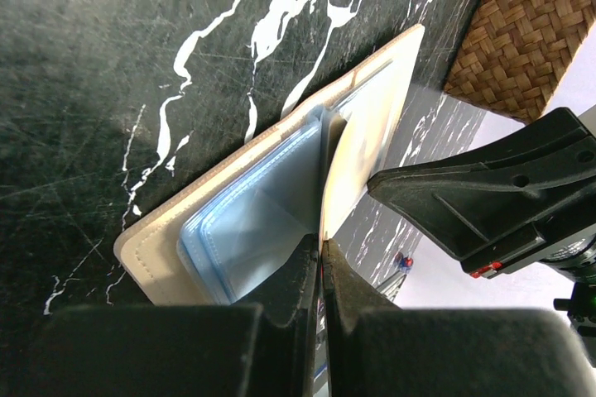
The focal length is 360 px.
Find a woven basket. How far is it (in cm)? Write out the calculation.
Location: (527, 33)
Opposite edges: (471, 24), (567, 65)
Apparent span = √((567 − 471)² + (65 − 24)²) = 104 px
True span ≈ 7.4 cm
Distance = focal length × true span ÷ apparent span = 360 × 7.4 ÷ 104 = 25.6 cm
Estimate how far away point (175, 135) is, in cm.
8.6
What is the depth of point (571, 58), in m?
0.25
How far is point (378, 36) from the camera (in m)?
0.15
